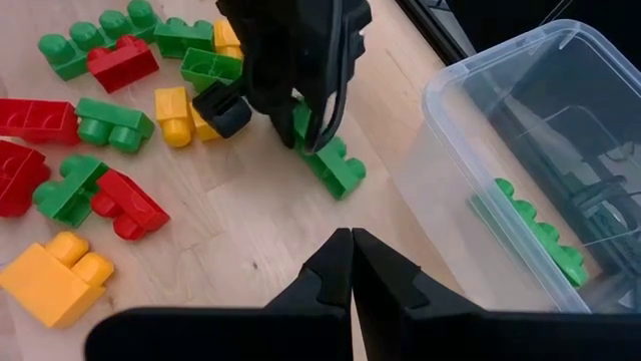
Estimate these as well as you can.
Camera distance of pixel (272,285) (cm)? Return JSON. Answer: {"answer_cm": 31.1}
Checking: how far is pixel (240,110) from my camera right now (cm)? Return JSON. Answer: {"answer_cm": 30.0}
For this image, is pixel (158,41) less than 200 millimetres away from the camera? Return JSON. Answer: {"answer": false}
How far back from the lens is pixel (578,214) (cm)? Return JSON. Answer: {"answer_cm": 34.8}
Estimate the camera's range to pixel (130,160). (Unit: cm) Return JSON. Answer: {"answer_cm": 33.7}
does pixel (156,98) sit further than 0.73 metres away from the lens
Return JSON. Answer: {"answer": false}
